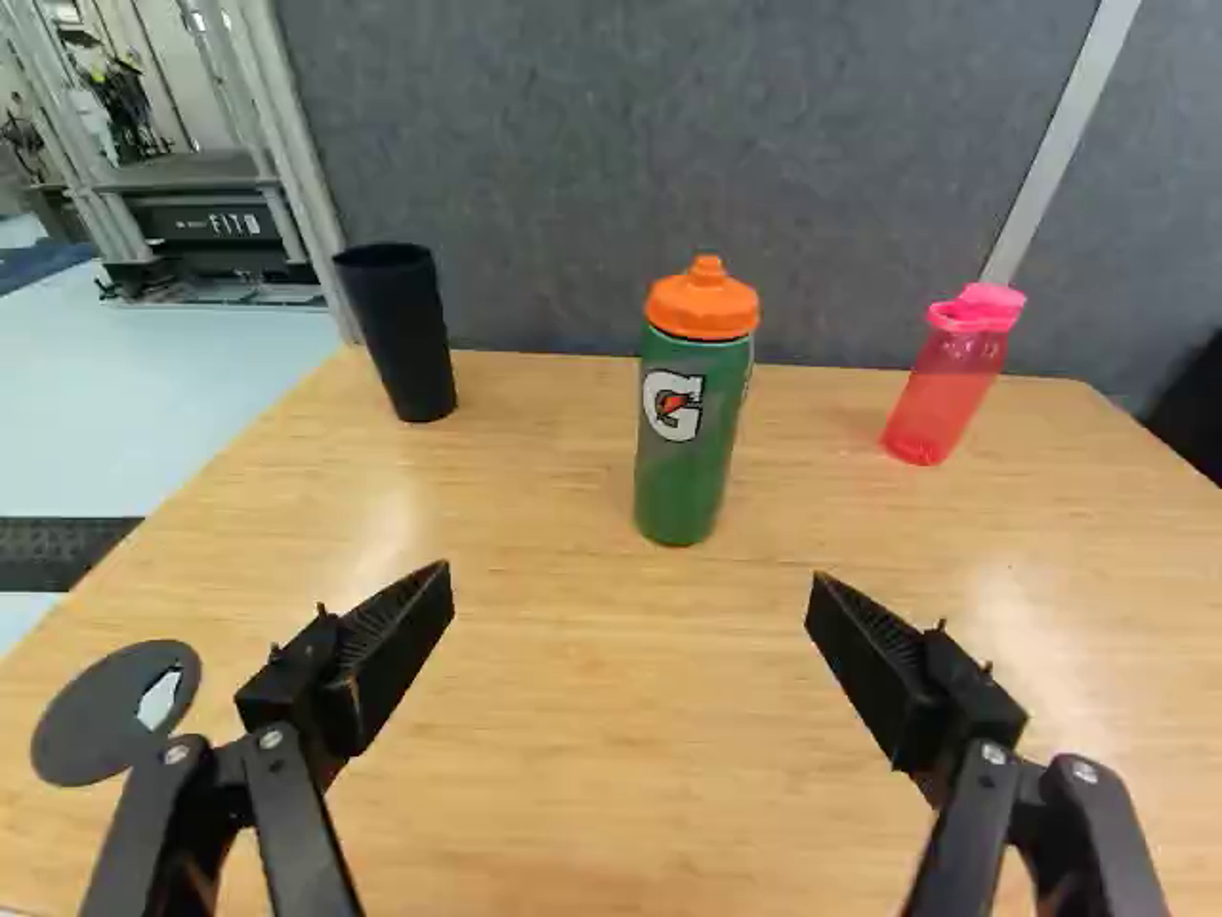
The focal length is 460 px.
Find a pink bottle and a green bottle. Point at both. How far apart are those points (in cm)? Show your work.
Pink bottle: pixel (951, 377), depth: about 40.8 cm
Green bottle: pixel (690, 440), depth: about 30.3 cm
Gap in the image plane: about 25.8 cm
Depth gap = 40.8 - 30.3 = 10.5 cm
Total distance = sqrt(gap in the image plane^2 + depth gap^2) = sqrt(25.8^2 + 10.5^2) = 27.9 cm
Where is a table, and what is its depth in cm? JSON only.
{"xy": [590, 746], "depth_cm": 26.0}
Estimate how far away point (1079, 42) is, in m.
0.422
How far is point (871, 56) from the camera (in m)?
0.442
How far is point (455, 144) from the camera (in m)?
0.501
